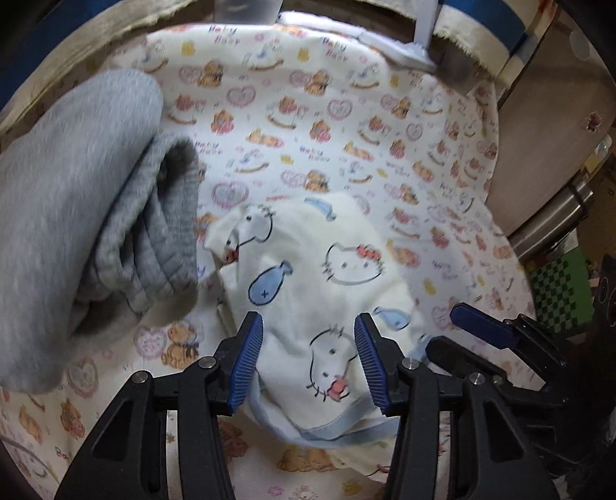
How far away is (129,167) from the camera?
0.10 metres

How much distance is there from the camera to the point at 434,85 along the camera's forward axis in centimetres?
25.6

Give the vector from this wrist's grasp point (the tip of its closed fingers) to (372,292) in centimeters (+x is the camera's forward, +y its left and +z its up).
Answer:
(1.8, -4.2, 1.2)

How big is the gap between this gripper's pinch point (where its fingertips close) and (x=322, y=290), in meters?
0.02

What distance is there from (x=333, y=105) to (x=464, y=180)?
1.043 feet

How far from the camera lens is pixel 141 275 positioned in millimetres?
119

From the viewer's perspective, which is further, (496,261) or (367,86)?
(496,261)

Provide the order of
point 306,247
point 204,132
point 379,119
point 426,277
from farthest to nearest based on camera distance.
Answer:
point 379,119
point 204,132
point 426,277
point 306,247

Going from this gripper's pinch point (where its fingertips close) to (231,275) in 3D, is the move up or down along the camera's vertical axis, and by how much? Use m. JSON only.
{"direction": "up", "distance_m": 0.023}

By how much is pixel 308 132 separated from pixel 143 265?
10.36 inches

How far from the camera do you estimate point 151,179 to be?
0.12 metres

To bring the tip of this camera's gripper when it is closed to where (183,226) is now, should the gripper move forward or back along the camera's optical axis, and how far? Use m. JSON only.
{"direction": "forward", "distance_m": 0.043}

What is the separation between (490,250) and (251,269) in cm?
38.8

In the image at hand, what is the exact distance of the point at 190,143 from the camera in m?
0.17

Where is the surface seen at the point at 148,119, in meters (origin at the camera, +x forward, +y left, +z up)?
(0.107, 0.101, 0.088)

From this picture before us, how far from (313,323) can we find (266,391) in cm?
4.7

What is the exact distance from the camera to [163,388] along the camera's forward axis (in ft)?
0.20

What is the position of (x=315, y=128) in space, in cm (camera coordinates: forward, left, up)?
(29.0, -1.2, 17.5)

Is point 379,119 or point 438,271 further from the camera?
point 379,119

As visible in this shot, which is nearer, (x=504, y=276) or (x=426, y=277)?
(x=426, y=277)

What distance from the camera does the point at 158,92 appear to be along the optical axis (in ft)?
0.40

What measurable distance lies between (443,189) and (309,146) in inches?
10.12

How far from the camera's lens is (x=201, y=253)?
0.577ft

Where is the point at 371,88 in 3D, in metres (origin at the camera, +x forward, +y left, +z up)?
(0.252, -0.087, 0.227)

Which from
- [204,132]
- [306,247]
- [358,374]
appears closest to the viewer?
[358,374]

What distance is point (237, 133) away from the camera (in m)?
0.26

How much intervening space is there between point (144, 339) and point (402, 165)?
1.272 feet
